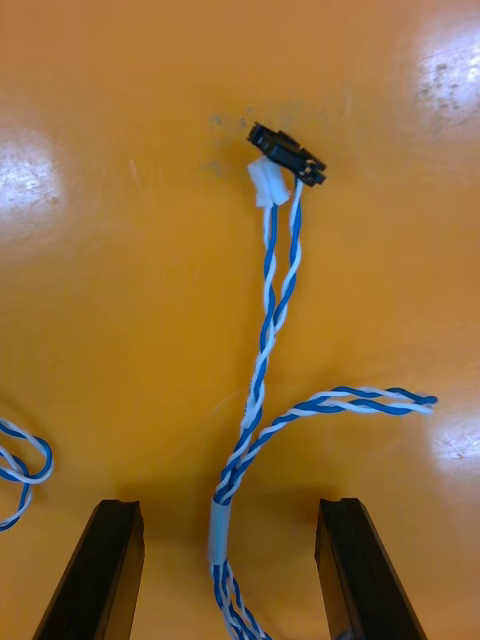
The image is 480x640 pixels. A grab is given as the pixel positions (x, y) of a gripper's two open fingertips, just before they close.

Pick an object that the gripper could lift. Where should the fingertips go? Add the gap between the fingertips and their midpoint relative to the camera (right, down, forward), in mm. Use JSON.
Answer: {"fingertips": [[139, 105], [406, 220]], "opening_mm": 55, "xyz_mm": [9, -29, 74]}

